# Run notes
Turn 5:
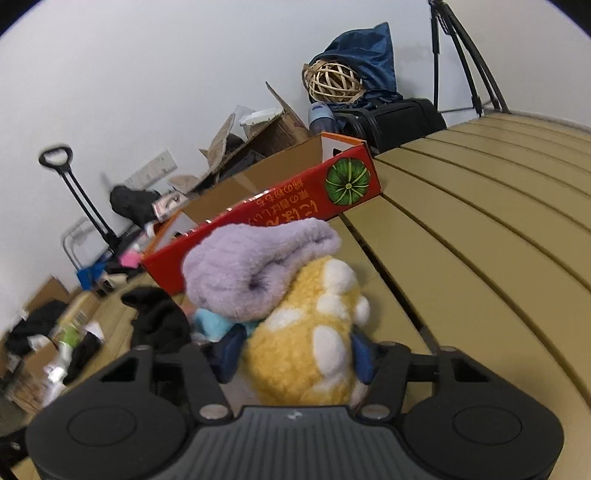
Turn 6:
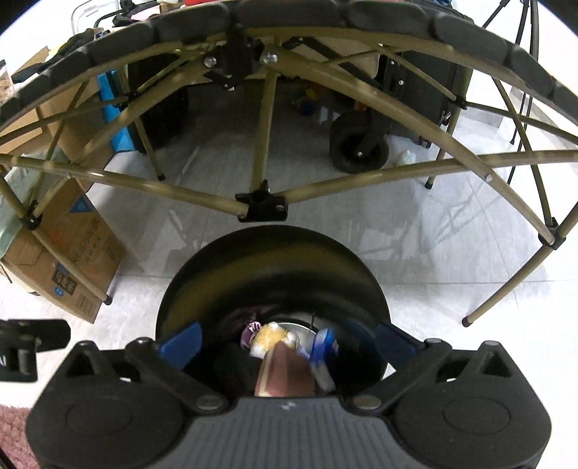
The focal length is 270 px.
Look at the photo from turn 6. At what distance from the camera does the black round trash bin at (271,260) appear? 0.315m
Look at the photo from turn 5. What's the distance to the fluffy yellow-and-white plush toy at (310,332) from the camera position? 0.112m
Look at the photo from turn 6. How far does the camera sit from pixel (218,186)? 0.718m
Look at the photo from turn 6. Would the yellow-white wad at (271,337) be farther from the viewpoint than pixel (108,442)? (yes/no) yes
